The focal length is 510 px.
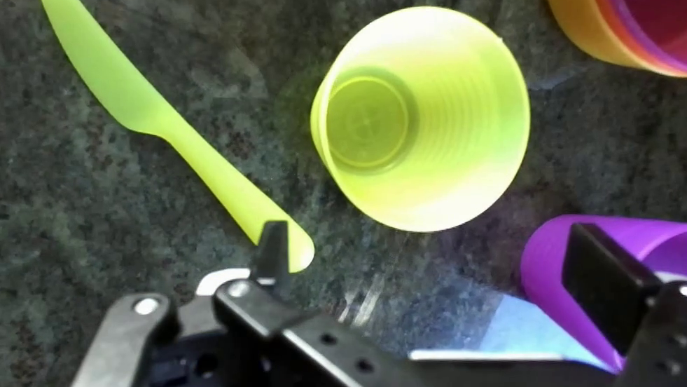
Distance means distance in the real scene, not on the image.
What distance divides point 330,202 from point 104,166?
10.8 cm

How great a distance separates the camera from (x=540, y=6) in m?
0.271

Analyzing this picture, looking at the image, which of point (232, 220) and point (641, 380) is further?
point (232, 220)

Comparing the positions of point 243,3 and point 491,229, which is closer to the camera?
point 243,3

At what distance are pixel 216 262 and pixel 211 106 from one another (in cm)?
7.5

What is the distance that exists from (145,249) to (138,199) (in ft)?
0.080

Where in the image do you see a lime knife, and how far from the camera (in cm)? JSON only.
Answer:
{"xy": [220, 178], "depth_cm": 24.2}

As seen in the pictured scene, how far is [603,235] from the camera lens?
147 mm

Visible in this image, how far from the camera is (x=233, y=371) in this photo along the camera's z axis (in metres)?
0.117

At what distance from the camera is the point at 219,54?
237 millimetres

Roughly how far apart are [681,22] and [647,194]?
0.311 feet

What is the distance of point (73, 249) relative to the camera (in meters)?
0.234

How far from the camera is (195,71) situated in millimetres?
236

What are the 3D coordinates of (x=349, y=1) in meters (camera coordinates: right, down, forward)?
(0.003, -0.093, 0.248)

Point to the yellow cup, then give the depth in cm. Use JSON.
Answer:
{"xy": [466, 108], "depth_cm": 21.6}

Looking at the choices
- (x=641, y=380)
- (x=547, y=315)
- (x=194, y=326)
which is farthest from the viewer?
(x=547, y=315)

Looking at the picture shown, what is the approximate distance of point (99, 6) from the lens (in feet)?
0.732

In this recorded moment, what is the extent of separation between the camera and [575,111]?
0.932 ft

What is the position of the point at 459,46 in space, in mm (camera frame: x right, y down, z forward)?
(43, -55, 192)

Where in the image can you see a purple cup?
(552,270)
